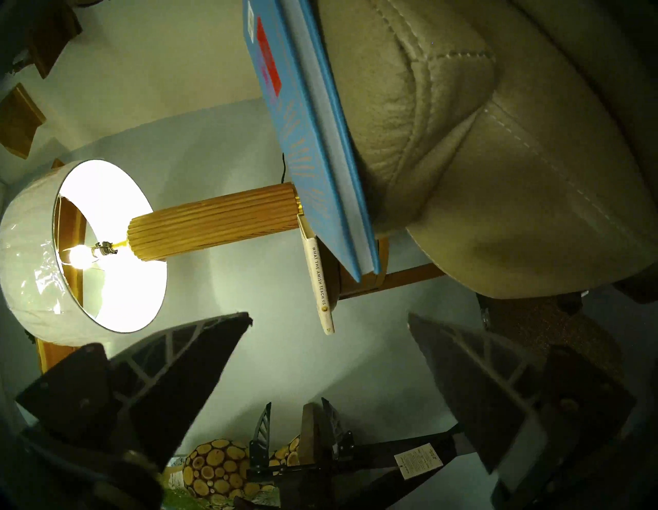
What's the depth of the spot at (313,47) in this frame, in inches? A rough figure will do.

4 inches

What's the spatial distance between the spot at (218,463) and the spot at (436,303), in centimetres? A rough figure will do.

90 centimetres

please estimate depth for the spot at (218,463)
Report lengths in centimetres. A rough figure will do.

58 centimetres

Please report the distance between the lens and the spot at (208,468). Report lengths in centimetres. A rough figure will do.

55 centimetres

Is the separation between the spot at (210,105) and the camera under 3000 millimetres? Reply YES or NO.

YES

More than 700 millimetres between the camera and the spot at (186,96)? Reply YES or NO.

YES

